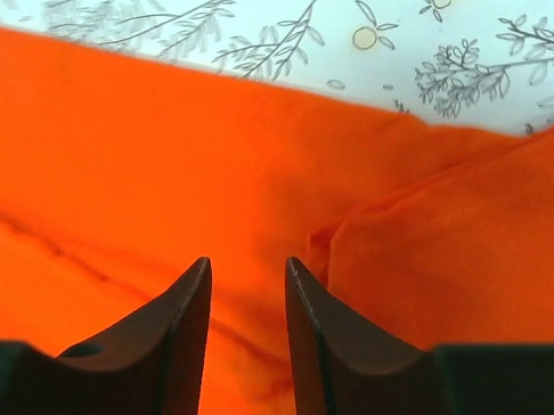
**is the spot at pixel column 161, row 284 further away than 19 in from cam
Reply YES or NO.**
NO.

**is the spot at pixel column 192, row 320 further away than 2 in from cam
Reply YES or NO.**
YES.

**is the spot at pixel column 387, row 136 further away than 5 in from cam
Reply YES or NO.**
YES.

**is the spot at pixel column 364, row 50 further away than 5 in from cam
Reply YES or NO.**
YES.

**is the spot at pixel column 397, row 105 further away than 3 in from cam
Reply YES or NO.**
YES.

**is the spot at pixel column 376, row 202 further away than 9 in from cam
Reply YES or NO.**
NO.

